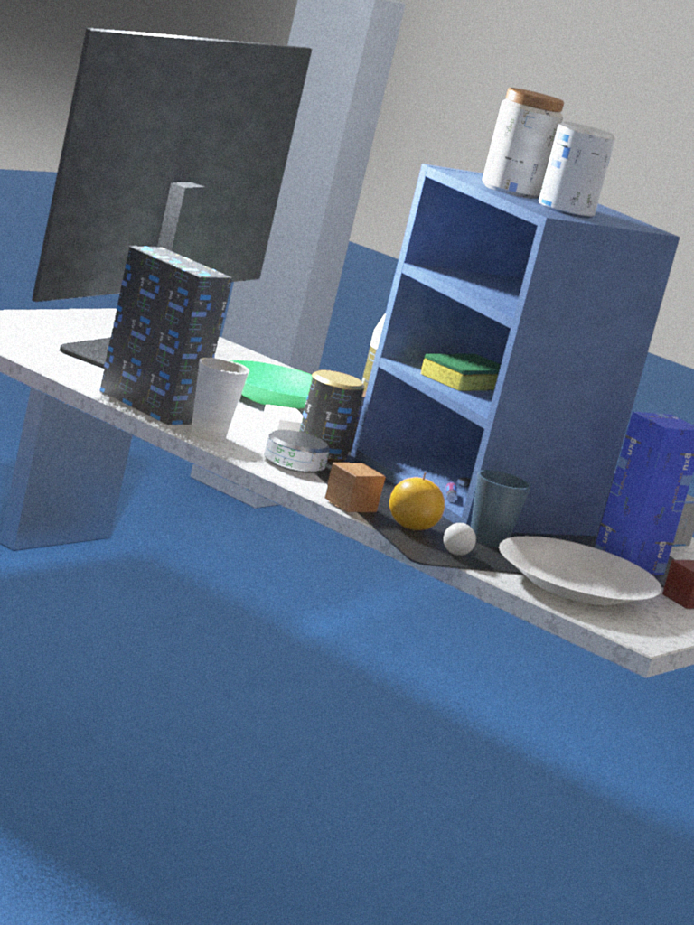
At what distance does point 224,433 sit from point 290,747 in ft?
2.730

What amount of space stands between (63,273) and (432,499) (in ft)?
2.162

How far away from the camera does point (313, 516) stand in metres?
2.799

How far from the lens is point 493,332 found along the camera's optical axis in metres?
3.082

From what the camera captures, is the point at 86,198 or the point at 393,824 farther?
the point at 393,824

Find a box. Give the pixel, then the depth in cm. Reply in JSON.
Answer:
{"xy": [282, 418], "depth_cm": 306.3}

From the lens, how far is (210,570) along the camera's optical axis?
4377mm

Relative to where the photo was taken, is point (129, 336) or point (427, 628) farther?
point (427, 628)

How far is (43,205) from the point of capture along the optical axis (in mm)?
7819

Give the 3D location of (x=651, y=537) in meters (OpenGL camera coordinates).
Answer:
(0.392, -0.096, -2.795)

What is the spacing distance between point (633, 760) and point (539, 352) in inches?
53.39

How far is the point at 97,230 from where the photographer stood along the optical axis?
3.064 meters

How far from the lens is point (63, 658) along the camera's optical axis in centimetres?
374.4

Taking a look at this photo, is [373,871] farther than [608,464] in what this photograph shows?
Yes

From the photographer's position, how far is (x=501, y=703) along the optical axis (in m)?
4.040

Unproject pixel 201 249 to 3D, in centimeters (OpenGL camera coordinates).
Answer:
(-22.3, 32.7, -333.5)

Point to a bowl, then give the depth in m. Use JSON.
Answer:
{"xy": [276, 384], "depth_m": 3.307}

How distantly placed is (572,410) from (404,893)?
2.653 ft

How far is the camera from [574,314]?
278.4 cm
